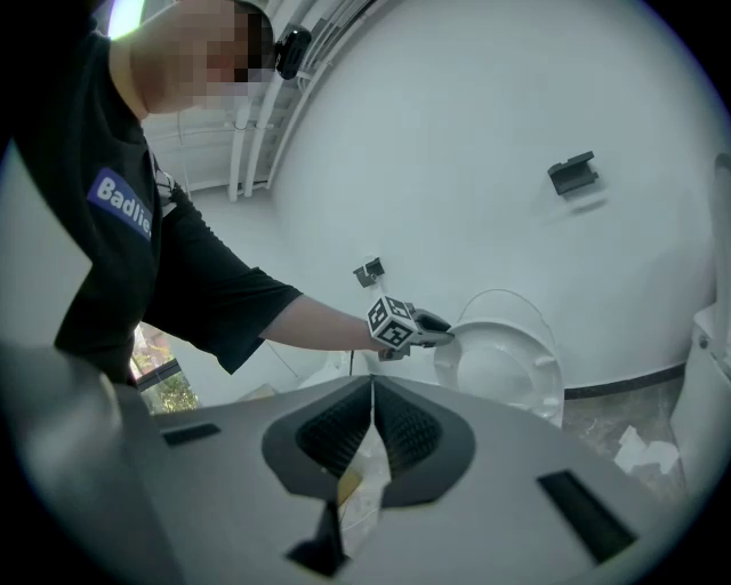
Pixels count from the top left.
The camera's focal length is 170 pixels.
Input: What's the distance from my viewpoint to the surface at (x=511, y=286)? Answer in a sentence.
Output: From the look of it, the surface at (x=511, y=286) is 24.3 in from the camera.
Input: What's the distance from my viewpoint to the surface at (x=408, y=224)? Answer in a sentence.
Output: From the look of it, the surface at (x=408, y=224) is 33.1 in from the camera.
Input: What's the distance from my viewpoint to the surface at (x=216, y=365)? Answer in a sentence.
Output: From the look of it, the surface at (x=216, y=365) is 45.9 in from the camera.
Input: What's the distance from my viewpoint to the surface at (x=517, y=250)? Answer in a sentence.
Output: From the look of it, the surface at (x=517, y=250) is 21.9 in from the camera.
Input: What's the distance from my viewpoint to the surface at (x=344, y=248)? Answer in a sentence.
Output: From the look of it, the surface at (x=344, y=248) is 47.9 in from the camera.
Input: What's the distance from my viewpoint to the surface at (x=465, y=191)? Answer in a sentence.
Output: From the look of it, the surface at (x=465, y=191) is 24.1 in from the camera.
